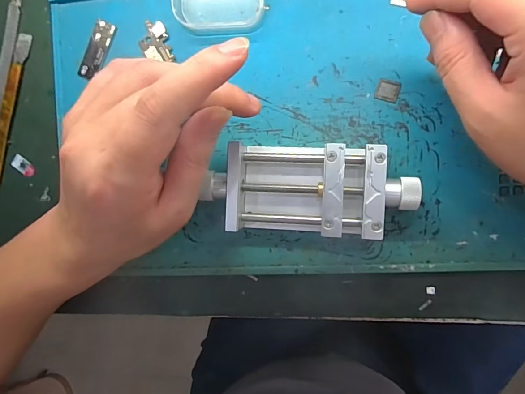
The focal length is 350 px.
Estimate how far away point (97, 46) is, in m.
0.252
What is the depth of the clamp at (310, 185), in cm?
22.4
